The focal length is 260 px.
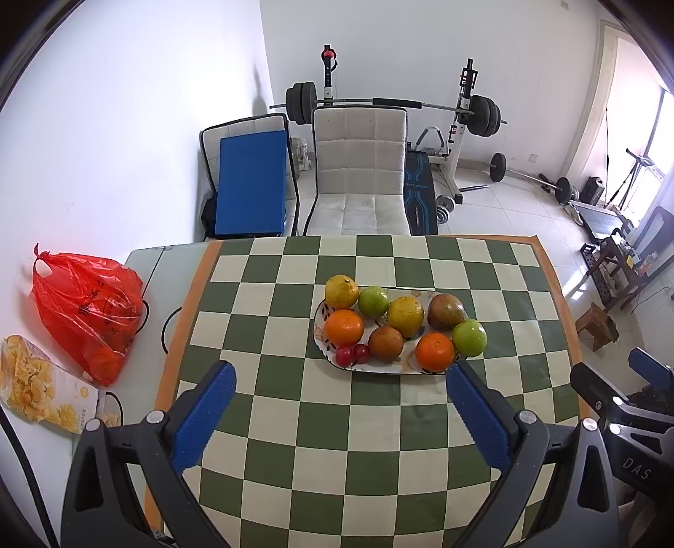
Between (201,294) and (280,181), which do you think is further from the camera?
(280,181)

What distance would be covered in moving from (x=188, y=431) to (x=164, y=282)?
597mm

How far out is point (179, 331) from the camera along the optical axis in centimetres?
45.2

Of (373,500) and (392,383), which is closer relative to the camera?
(373,500)

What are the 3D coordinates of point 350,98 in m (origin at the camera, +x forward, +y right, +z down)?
(1.624, 0.084, -1.466)

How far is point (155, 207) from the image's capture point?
2.300ft

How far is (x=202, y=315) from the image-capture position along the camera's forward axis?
0.47 meters

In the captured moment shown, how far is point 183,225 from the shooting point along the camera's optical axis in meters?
0.89

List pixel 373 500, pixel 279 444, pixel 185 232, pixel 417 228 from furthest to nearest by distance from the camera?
pixel 417 228 > pixel 185 232 > pixel 279 444 > pixel 373 500

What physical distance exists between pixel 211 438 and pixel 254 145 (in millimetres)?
1000

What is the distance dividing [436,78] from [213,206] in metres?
1.84

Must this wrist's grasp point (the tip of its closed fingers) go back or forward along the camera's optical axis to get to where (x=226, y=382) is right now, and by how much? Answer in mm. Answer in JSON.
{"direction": "back", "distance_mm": 29}

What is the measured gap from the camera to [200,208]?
1003 mm

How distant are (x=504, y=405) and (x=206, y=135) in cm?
125.1

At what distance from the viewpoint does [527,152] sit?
1798mm

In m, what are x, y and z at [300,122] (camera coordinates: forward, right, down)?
(1.435, -0.258, -1.077)

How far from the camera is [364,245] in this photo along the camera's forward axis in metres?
0.56

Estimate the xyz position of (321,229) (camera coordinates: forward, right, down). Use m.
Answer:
(1.007, -0.071, -0.226)

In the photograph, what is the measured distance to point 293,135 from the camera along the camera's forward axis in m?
1.91

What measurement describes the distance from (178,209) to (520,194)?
262.4cm

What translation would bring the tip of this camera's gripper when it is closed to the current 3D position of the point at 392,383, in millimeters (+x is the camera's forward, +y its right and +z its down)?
(260, 86, 120)

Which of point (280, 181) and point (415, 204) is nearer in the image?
point (280, 181)

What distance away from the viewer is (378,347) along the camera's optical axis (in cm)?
37.5

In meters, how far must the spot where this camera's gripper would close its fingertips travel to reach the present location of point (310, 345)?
0.32

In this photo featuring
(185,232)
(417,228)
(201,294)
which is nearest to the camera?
(201,294)

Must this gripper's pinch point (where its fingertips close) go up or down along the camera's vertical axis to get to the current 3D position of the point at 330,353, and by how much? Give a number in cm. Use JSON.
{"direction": "down", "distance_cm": 7.1}

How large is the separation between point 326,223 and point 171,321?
2.369 feet
